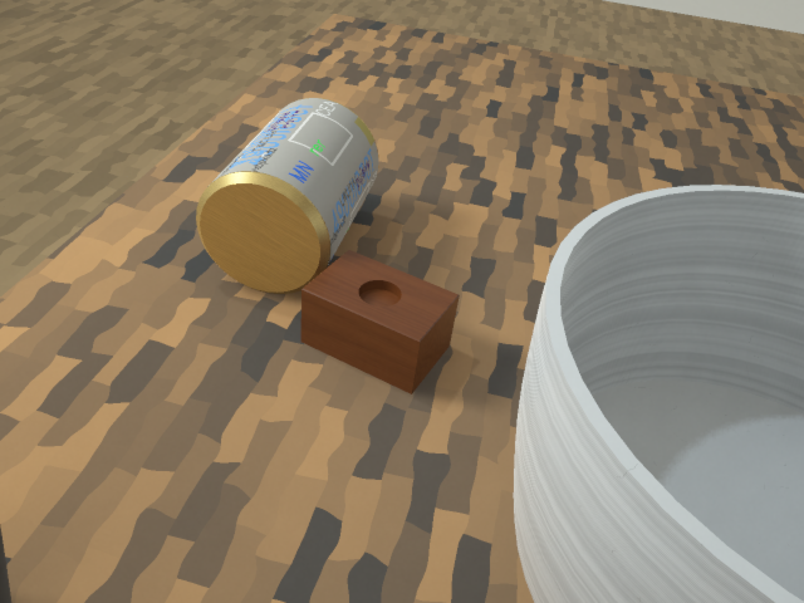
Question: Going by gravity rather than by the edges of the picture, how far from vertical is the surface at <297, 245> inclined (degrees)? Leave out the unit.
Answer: 0

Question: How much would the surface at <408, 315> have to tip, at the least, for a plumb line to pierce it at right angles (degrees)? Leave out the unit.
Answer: 0

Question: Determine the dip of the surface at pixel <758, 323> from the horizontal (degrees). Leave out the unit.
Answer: 82

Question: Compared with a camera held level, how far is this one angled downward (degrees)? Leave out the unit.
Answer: 38

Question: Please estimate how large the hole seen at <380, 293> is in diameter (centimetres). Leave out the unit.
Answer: 2.1

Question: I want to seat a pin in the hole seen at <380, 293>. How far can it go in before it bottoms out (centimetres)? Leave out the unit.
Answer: 0.6

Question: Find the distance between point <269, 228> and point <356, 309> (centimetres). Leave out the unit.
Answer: 6.7

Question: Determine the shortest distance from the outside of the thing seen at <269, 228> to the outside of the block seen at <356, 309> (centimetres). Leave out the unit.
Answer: 0.5

